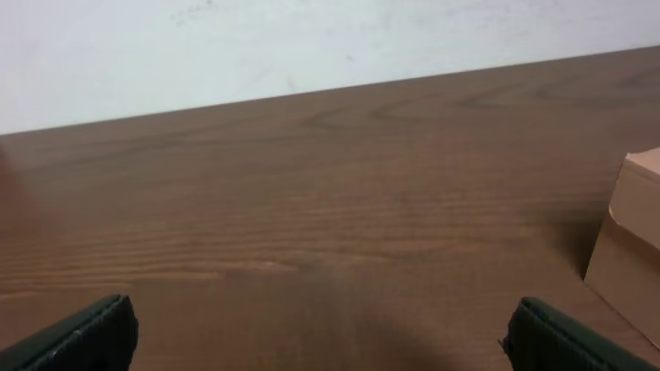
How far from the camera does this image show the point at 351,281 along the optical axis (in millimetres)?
302

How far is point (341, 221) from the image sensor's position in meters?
0.357

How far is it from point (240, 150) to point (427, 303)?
0.297m

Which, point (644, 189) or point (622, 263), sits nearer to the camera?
point (644, 189)

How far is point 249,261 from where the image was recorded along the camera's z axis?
0.332m

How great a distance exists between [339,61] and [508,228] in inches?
13.71

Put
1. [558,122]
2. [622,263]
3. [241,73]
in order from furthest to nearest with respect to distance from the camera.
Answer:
[241,73] > [558,122] > [622,263]

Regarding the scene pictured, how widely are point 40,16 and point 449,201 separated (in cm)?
58.0

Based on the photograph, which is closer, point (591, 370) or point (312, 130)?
point (591, 370)

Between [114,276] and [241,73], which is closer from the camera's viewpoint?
[114,276]

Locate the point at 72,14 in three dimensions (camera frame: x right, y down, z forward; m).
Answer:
(-0.349, -0.232, 0.526)

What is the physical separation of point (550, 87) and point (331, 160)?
0.302 metres

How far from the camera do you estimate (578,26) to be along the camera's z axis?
1.828ft

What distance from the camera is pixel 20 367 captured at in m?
0.061

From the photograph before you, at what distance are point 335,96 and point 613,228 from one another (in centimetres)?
40.1

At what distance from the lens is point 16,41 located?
1.785 feet

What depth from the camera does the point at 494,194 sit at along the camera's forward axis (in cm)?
36.0

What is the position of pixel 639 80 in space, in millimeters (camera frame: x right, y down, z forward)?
(378, -129, 497)

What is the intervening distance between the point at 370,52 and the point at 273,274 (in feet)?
1.215

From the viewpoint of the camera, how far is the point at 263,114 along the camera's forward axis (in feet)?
1.826

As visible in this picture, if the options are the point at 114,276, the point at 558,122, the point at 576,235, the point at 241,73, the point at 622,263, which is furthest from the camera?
the point at 241,73

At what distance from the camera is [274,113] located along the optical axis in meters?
0.556

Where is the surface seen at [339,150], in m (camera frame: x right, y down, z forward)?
(0.010, -0.039, 0.453)
